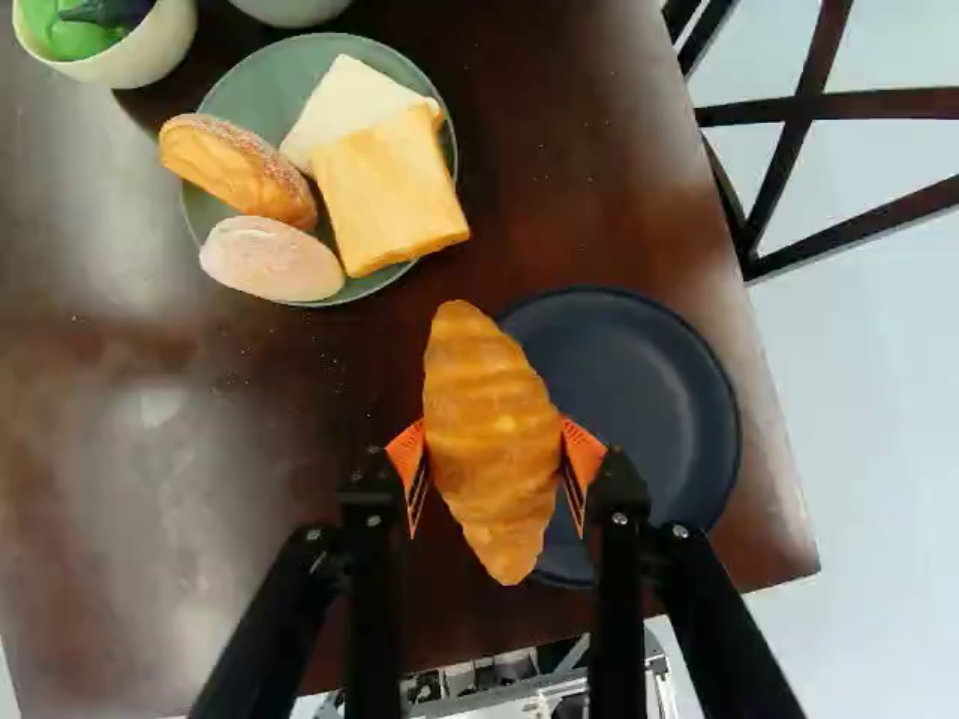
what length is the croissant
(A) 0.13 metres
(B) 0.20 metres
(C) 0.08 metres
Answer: A
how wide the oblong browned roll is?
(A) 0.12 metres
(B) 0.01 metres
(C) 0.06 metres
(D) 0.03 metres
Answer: C
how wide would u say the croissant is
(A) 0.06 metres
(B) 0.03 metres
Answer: A
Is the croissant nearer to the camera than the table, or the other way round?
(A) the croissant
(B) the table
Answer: A
